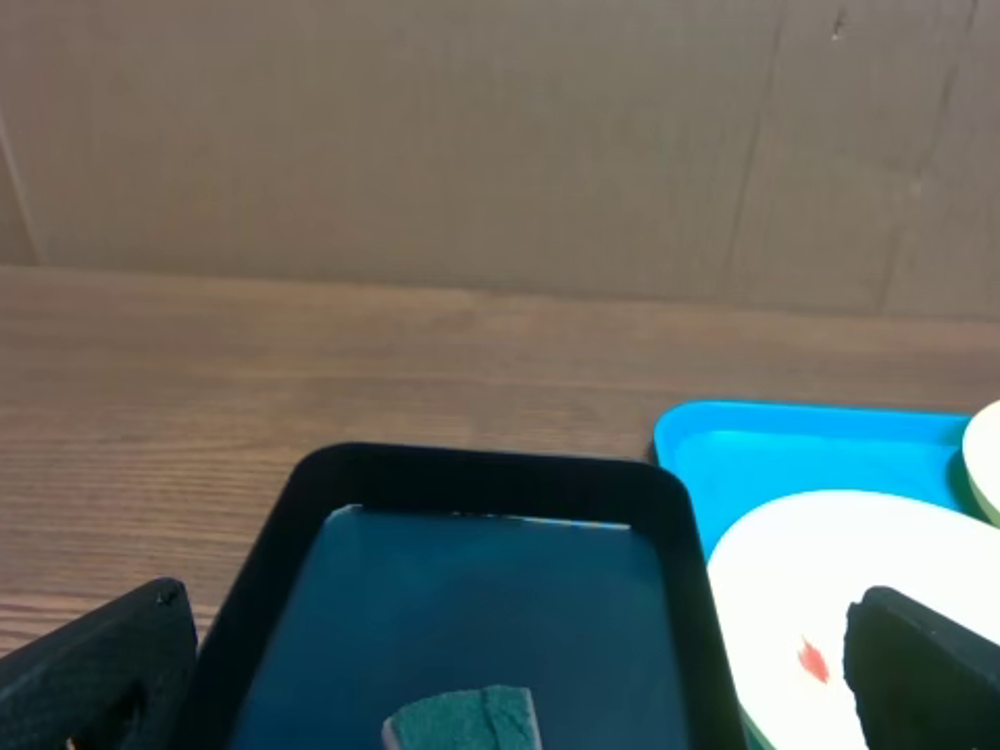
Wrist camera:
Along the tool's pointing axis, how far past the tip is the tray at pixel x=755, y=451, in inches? 11.1 inches
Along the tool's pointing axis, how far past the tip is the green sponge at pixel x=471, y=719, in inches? 3.2 inches
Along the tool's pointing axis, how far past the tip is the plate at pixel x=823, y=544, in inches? 7.4 inches
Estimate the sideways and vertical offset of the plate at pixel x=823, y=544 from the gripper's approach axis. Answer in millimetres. 146 millimetres right, 144 millimetres down
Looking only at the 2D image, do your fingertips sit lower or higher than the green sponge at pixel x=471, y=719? Higher
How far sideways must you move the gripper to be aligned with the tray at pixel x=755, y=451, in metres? 0.142 metres right
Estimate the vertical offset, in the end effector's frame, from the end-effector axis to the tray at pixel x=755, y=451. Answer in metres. 0.151 metres down
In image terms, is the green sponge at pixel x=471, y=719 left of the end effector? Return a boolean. True
